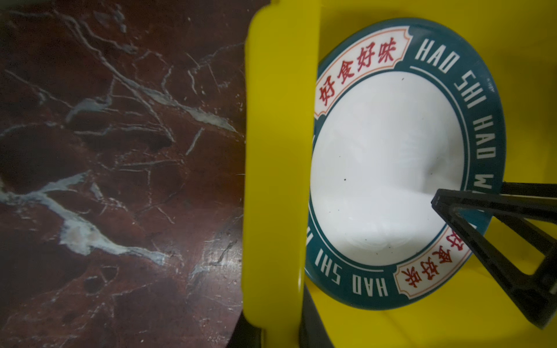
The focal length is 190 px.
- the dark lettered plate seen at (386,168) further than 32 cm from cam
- no
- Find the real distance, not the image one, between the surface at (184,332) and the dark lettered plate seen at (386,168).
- 20.5 cm
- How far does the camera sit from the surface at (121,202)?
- 13.5 cm
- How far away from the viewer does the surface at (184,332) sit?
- 15.7 cm
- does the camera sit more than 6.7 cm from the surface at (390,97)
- yes
